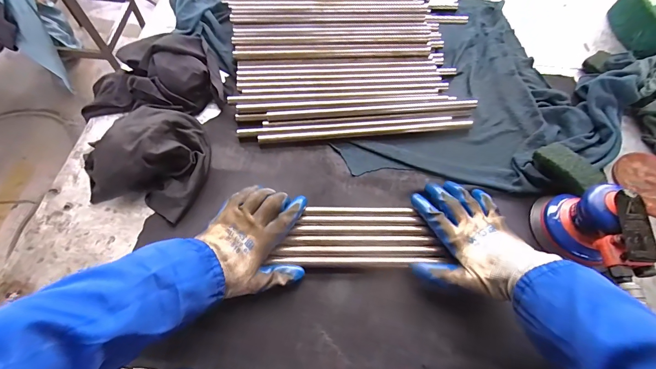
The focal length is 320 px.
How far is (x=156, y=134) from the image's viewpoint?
0.45m

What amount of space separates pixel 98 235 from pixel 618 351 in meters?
0.56

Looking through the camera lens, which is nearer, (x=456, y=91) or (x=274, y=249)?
(x=274, y=249)

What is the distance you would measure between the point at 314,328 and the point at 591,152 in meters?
0.50

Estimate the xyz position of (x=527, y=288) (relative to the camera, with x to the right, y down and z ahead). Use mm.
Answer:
(199, 104, 317)

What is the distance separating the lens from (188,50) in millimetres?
533

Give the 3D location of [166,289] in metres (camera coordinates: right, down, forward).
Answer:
(-0.151, 0.099, 0.299)

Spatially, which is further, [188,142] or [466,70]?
[466,70]

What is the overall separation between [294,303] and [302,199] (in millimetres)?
133

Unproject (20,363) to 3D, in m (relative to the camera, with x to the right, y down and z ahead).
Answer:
(-0.215, 0.125, 0.223)

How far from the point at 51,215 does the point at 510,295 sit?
1.885ft

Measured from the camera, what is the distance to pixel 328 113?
0.52 metres

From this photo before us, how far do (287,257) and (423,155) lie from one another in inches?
10.52

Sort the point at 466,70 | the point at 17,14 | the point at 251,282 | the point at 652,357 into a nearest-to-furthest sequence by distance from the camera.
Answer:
1. the point at 652,357
2. the point at 251,282
3. the point at 466,70
4. the point at 17,14

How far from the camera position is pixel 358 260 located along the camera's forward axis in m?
0.41

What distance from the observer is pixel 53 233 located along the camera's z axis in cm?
41.4

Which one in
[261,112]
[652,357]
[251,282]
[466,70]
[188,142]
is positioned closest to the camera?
[652,357]

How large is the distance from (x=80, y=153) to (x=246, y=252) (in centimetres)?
32.0

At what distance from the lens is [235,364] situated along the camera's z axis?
0.35 m

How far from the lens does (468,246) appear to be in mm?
381

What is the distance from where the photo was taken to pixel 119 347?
0.27 m

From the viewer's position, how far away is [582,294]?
11.08 inches

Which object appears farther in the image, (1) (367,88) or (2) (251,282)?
(1) (367,88)
